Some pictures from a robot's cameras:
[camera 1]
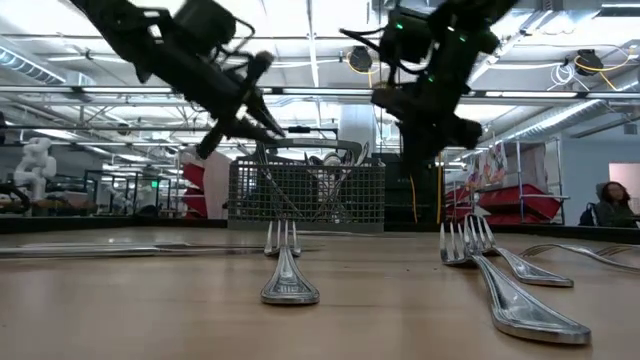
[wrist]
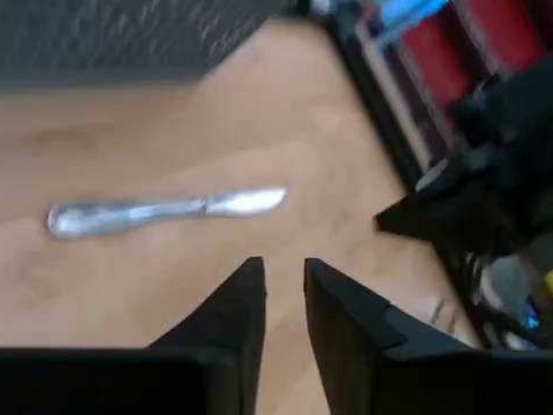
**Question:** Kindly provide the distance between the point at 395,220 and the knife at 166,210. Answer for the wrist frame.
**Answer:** Looks like 163 millimetres.

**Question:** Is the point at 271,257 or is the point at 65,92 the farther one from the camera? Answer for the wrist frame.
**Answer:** It would be the point at 271,257.

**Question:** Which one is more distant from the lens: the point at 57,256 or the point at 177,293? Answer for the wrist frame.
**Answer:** The point at 177,293 lies farther out.

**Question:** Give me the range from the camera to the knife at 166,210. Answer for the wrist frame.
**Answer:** Looks like 261 millimetres.

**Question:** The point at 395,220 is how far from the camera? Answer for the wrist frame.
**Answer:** Depth: 271 millimetres.

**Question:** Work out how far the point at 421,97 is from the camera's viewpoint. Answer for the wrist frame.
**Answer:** Depth: 2069 millimetres.

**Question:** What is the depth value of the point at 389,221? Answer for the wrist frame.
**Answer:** About 273 millimetres from the camera.

